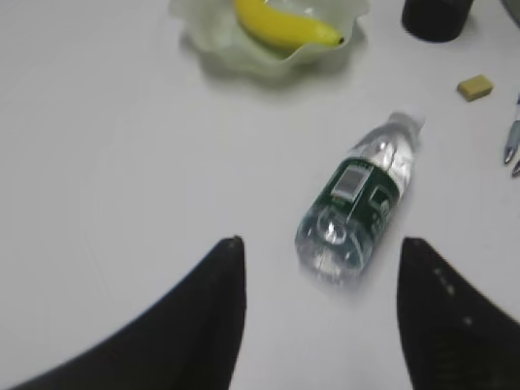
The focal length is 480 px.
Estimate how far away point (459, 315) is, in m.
0.082
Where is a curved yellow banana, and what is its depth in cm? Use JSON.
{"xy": [278, 29], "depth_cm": 50.9}
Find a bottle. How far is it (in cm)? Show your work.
Position in the image: (341, 228)
Edges: (331, 178), (393, 210)
Size in pixels = sqrt((393 - 331)^2 + (210 - 178)^2) = 70 px
Actual size: about 5.5 cm
Depth = focal length * actual size / size in pixels = 480 * 5.5 / 70 = 37.7 cm
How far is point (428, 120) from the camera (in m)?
0.488
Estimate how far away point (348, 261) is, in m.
0.345
